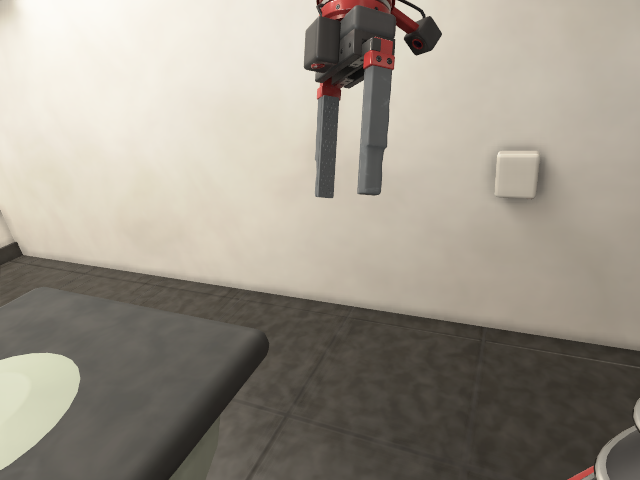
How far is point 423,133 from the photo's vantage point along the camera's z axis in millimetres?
1171

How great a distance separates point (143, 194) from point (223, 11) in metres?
0.82

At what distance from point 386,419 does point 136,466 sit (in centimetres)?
84.3

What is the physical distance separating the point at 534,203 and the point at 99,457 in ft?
3.69

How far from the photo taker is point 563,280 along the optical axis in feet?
3.89

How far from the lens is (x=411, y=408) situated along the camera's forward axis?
1090 mm

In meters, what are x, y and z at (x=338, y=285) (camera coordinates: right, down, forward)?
(0.067, 0.164, 1.523)

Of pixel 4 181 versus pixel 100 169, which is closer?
pixel 100 169

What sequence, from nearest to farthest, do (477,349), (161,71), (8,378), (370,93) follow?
(370,93) < (8,378) < (477,349) < (161,71)

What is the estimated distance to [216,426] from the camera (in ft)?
1.43

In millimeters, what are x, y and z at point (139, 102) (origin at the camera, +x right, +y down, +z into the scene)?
(-658, -501, 1536)

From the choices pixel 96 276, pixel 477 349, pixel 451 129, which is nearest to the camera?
pixel 451 129

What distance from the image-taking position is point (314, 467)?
3.176ft

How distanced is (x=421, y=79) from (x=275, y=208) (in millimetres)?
649

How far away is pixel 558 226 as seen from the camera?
1131mm

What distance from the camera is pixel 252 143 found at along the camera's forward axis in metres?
1.41

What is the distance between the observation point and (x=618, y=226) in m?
1.07

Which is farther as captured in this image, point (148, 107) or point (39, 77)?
point (39, 77)

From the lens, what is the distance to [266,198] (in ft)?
4.88

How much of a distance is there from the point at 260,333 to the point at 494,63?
0.91m

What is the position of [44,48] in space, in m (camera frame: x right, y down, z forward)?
(-1.054, -0.733, 1.613)

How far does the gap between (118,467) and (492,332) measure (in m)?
1.22

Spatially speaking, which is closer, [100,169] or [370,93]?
[370,93]
